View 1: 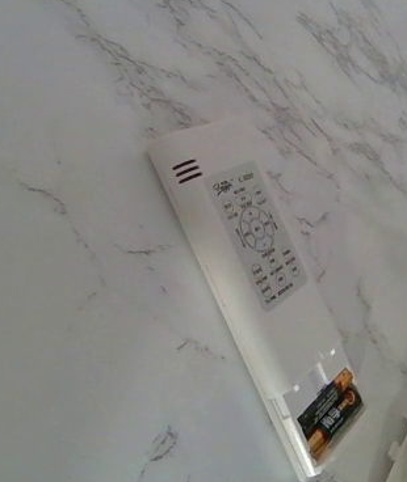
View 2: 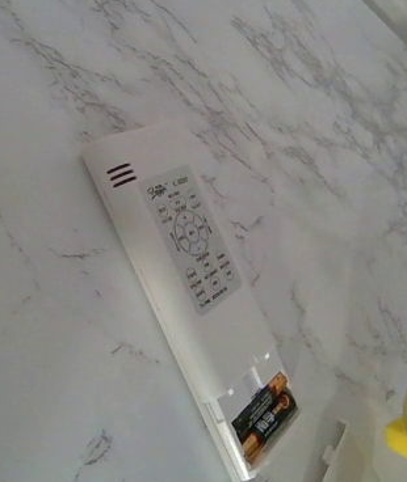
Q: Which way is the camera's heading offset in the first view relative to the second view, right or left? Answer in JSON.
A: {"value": "left"}
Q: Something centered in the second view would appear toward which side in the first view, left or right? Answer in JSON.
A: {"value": "right"}
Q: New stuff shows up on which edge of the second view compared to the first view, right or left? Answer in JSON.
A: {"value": "right"}
